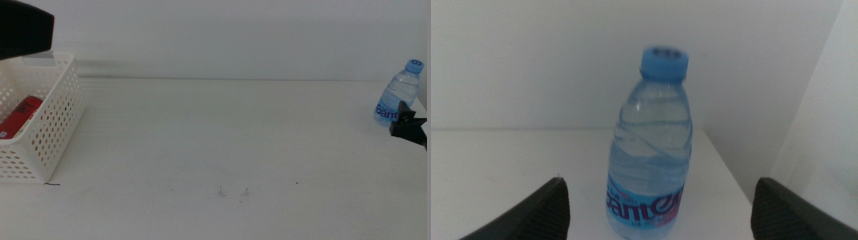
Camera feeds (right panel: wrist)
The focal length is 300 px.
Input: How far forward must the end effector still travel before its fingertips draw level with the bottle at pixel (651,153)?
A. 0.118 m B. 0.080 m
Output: B
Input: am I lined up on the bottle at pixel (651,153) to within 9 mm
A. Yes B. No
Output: B
